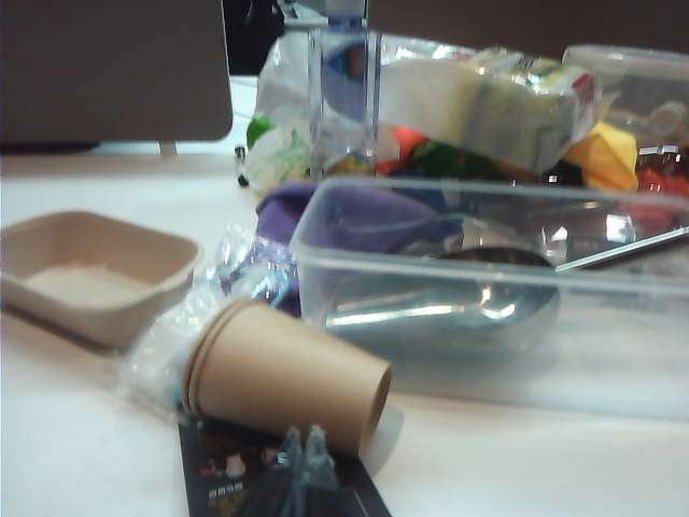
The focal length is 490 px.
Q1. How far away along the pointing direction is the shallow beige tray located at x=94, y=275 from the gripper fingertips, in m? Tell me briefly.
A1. 0.311 metres more.

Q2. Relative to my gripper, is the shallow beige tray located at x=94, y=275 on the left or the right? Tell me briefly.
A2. Left, that's it.

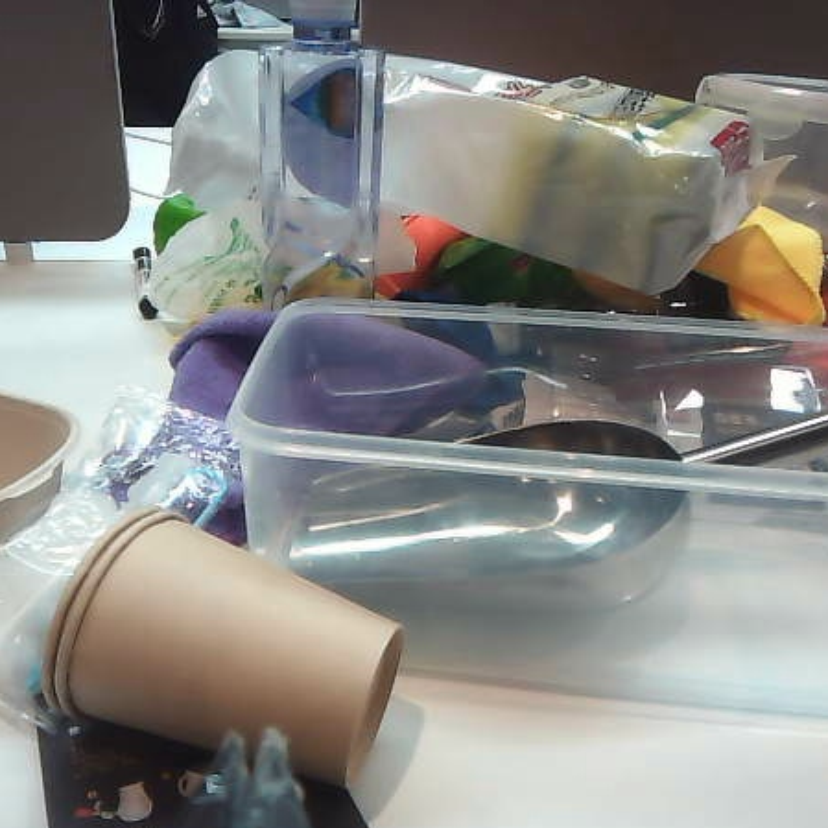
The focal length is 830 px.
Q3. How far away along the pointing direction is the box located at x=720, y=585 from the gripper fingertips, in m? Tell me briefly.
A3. 0.163 metres more.

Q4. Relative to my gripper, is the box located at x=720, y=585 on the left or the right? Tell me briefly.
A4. Right, that's it.

